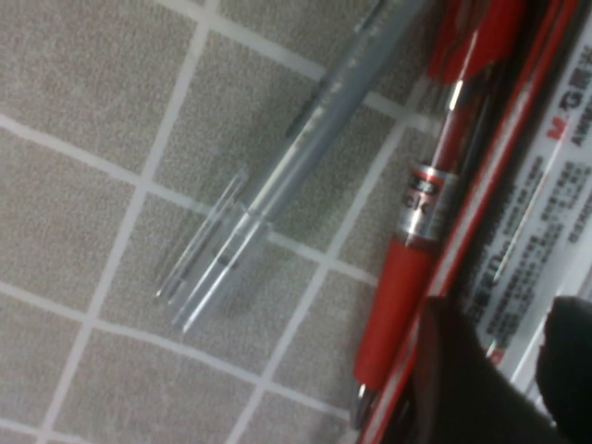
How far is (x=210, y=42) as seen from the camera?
128 millimetres

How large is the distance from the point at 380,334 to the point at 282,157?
49 mm

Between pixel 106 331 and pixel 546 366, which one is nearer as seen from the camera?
pixel 546 366

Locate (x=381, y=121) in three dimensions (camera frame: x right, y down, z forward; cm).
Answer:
(2.2, -2.6, 13.5)

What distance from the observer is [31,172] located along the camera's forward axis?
0.14m

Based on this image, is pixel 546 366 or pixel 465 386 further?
pixel 546 366

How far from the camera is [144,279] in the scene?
149 millimetres

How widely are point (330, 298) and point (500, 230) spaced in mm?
51

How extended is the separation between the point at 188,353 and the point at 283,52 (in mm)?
86

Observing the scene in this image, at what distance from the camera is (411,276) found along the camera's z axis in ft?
0.42

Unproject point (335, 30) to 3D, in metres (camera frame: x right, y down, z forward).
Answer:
(0.011, -0.044, 0.126)

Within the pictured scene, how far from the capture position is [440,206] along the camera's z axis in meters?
0.12

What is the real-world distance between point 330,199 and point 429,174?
2.7cm

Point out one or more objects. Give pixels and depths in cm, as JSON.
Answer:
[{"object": "slim grey pen", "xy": [278, 177], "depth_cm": 13.3}]

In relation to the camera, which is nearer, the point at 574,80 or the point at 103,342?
the point at 574,80

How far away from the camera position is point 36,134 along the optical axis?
5.35 inches

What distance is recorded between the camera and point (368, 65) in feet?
0.40

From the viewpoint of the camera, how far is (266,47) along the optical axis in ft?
0.42
